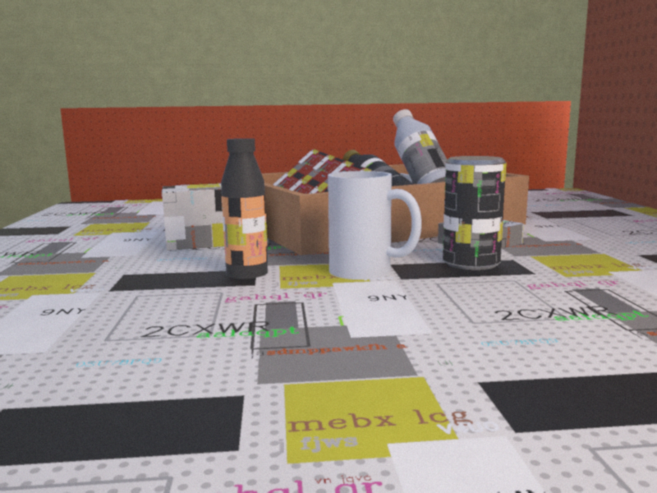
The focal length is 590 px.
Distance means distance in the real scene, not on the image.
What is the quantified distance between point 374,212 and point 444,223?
10.5cm

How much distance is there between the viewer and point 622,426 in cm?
33.4

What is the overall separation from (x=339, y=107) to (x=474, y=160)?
0.703 m

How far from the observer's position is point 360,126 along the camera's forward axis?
1.300 metres

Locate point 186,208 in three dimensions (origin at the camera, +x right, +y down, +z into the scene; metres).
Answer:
(-0.185, -0.050, 0.761)

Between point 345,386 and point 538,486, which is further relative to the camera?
point 345,386

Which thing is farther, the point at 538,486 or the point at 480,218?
the point at 480,218

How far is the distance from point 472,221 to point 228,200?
26.5cm

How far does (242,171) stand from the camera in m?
0.613

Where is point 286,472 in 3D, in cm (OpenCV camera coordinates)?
(-2.1, 11.5, 29.7)

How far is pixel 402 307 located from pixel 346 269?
4.26 inches

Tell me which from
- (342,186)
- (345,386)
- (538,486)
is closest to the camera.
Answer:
(538,486)

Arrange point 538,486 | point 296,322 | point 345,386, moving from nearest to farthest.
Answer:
point 538,486, point 345,386, point 296,322

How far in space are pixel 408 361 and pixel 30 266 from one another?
49.9cm

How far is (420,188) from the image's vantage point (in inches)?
31.34

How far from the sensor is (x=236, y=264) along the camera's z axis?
0.633 m

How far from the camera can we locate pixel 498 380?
392 mm

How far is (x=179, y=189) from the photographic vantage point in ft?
2.535

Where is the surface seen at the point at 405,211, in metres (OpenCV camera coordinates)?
(0.104, -0.047, 0.792)

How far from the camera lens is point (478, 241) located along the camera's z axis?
646 mm

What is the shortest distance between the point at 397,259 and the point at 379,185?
0.130m

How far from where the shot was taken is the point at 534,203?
109.3 centimetres

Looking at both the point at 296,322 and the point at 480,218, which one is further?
the point at 480,218
